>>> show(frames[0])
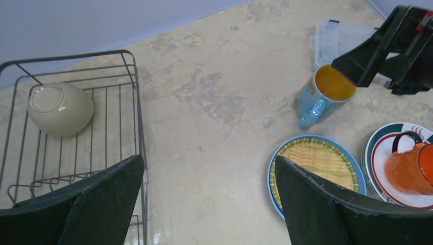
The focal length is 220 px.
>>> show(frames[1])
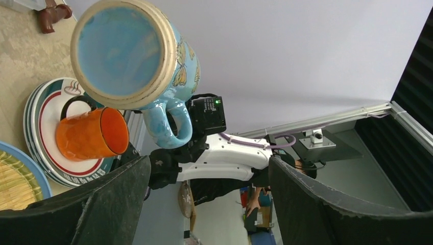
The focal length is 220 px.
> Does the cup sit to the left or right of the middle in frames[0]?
right
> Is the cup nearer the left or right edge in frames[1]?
left
